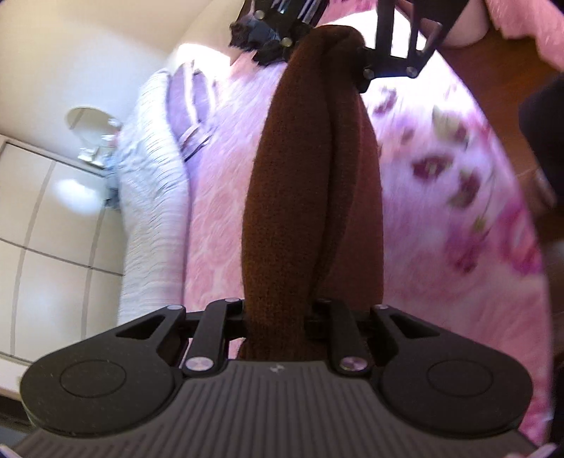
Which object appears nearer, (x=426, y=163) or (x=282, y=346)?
(x=282, y=346)

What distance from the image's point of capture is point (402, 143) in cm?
30.8

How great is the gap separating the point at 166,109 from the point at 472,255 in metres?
1.03

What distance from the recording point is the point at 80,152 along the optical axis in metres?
1.64

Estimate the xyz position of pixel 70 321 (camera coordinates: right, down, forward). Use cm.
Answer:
(-150.9, 71.6, 138.6)

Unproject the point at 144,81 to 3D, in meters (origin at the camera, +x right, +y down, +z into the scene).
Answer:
(-0.754, -0.825, 1.209)

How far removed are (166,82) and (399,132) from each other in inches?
39.09

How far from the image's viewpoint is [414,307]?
241 millimetres

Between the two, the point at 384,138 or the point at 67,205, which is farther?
the point at 67,205

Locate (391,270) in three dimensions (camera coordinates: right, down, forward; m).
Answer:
(0.134, 0.053, 0.276)

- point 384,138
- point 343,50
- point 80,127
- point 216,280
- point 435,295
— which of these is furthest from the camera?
point 80,127

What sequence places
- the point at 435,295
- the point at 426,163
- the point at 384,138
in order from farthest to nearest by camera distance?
the point at 384,138 > the point at 426,163 > the point at 435,295

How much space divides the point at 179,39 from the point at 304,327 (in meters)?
1.40

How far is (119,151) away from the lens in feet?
3.53

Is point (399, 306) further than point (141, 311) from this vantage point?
No

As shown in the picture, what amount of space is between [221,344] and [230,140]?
0.75 meters

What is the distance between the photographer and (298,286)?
91 millimetres

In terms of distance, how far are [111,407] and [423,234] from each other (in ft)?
0.98

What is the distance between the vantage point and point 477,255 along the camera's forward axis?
0.20 metres

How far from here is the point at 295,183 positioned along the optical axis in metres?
0.09

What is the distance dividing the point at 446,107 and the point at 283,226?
316 millimetres

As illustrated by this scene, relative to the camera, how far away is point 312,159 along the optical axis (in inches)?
3.59

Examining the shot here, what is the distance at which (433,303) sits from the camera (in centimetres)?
22.7
